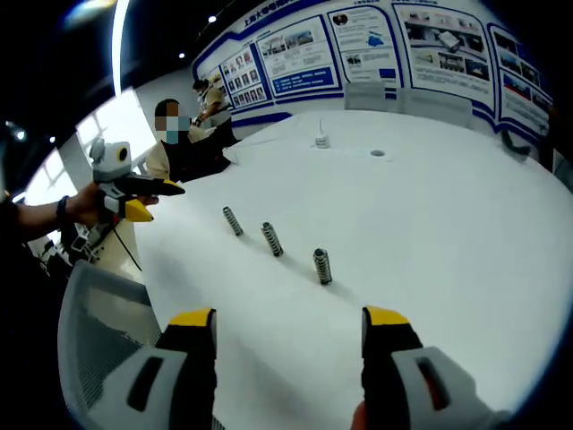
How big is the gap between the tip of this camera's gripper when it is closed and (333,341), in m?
0.085

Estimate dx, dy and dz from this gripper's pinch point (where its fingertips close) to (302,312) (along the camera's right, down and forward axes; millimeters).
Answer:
(10, 43, 75)

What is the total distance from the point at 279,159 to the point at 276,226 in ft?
0.962

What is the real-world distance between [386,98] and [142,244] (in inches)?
91.44

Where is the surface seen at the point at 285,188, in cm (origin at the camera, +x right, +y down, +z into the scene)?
(-1.0, -7.3, 40.7)

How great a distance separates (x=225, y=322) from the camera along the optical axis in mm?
209

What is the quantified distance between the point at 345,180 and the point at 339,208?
0.302ft

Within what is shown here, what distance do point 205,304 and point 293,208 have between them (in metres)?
0.224

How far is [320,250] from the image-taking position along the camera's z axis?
0.188 meters

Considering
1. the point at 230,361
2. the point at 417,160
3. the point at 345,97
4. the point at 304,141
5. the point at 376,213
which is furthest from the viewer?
the point at 345,97

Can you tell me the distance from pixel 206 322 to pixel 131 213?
21.4 cm

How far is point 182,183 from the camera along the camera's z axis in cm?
66.1

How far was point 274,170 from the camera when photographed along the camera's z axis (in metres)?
0.492

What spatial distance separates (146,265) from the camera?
33.3 cm

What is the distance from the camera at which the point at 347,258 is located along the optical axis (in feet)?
0.785

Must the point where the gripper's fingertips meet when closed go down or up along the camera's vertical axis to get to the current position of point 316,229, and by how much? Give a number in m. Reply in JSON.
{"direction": "up", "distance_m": 0.049}

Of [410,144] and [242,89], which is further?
[242,89]

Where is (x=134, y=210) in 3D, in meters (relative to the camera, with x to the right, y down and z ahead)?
(-0.205, -0.014, 0.186)

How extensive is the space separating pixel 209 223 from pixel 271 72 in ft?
9.339

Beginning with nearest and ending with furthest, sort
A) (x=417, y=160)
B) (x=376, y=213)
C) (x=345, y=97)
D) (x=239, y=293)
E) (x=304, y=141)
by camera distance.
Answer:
(x=239, y=293) → (x=376, y=213) → (x=417, y=160) → (x=304, y=141) → (x=345, y=97)

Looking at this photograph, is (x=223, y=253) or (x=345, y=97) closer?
(x=223, y=253)

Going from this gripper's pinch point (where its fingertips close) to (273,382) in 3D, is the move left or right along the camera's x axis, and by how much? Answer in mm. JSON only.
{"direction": "left", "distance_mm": 21}

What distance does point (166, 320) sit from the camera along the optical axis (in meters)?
0.221

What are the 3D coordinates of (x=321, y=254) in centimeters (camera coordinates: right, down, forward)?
(3.2, 3.3, 18.6)

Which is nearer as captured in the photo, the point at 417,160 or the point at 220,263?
the point at 220,263

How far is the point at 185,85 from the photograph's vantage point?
3.154 meters

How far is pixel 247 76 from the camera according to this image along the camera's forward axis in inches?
96.14
